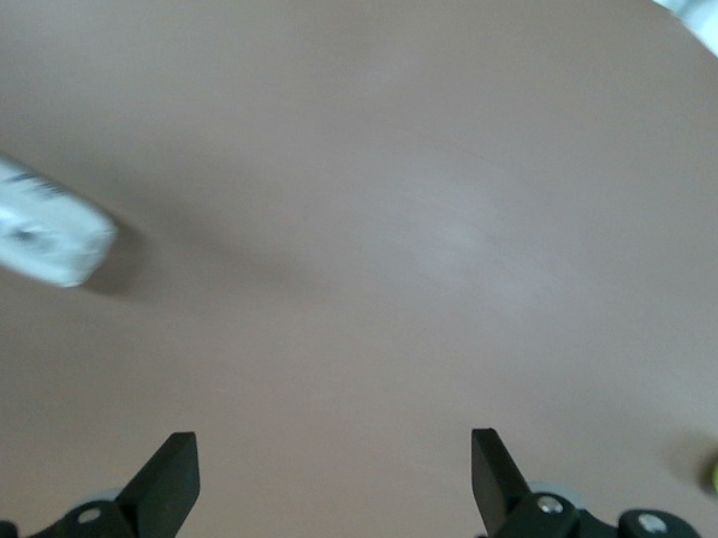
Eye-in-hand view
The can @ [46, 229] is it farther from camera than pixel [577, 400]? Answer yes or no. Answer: no
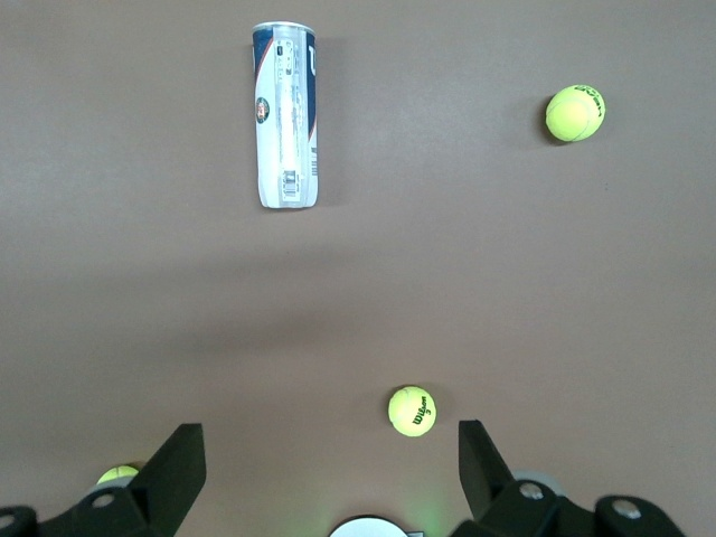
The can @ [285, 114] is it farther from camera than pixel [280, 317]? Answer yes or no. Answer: no
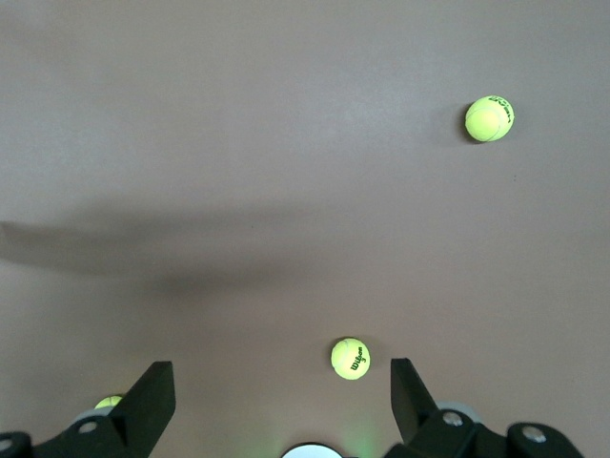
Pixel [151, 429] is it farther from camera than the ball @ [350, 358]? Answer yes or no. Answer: no
